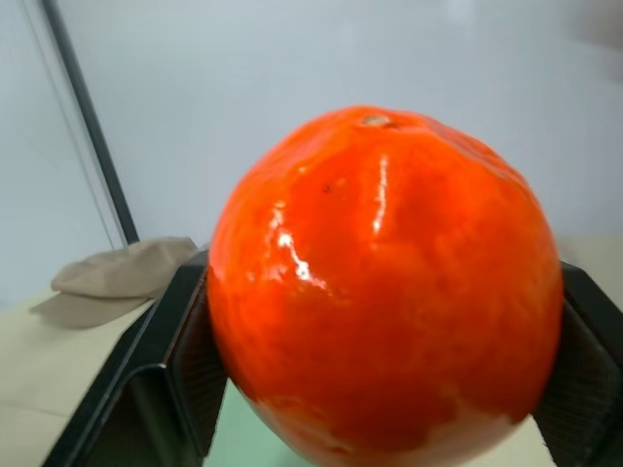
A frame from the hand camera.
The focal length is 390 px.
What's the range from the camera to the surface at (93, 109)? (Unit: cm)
Approximately 89.0 cm.
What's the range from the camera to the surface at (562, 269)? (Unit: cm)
Approximately 7.2 cm.
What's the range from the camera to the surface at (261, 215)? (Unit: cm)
Approximately 6.1 cm.
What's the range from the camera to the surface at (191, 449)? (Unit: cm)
Approximately 6.5 cm.
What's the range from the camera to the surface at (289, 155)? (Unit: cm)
Approximately 6.6 cm.
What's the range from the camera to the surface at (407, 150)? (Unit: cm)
Approximately 5.9 cm.
